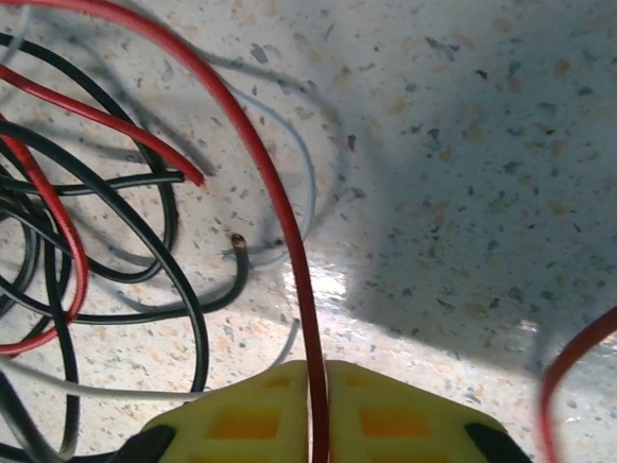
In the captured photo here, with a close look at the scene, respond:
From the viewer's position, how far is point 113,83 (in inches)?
4.46

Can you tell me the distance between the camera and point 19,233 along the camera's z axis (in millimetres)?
153

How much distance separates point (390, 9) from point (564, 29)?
3.1cm

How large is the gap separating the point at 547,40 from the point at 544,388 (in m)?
0.073

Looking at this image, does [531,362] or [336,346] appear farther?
[336,346]

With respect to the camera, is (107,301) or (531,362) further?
(107,301)

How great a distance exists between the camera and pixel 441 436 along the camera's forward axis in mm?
61

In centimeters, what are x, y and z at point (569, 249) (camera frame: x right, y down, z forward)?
(5.2, 0.4, 8.2)

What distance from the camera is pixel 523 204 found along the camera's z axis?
83mm

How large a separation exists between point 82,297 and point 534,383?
12.7 cm

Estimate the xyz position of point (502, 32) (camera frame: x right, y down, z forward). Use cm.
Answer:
(3.6, -3.6, 7.5)

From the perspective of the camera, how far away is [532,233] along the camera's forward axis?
84 mm

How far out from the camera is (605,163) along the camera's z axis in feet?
0.246

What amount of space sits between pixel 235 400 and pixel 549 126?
0.076 metres

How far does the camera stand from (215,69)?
0.328 feet

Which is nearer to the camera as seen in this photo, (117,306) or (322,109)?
(322,109)

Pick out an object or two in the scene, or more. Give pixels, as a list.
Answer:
- red wire (278,202)

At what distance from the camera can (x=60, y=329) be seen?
0.129 meters
